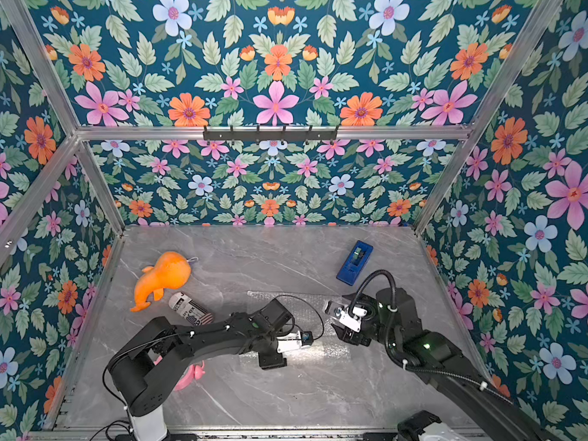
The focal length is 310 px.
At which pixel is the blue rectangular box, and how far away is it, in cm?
(353, 267), 104.1 cm
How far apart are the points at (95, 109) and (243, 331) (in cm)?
77.2
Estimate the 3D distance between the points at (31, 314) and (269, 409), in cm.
65.9
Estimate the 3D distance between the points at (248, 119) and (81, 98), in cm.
47.3
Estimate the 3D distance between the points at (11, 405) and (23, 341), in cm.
14.5
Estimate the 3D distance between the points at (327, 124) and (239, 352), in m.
0.715
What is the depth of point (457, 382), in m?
0.503
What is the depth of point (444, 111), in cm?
91.7
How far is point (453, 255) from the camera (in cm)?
107.4
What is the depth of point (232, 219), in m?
1.242
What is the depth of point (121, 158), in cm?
103.0
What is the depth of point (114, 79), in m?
0.841
